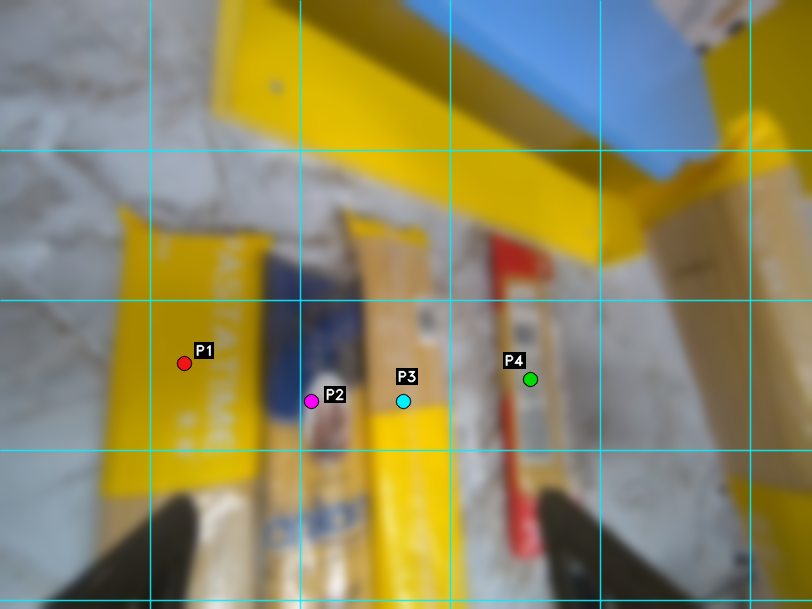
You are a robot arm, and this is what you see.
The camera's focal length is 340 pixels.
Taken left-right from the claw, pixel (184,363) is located 0.104 meters to the left.
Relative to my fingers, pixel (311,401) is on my left.
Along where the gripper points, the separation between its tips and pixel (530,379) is 0.212 meters.
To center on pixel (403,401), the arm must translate right.
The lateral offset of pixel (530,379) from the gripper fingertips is 0.160 meters to the right.
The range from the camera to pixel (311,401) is 0.220 meters.
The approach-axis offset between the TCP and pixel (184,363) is 0.104 meters.
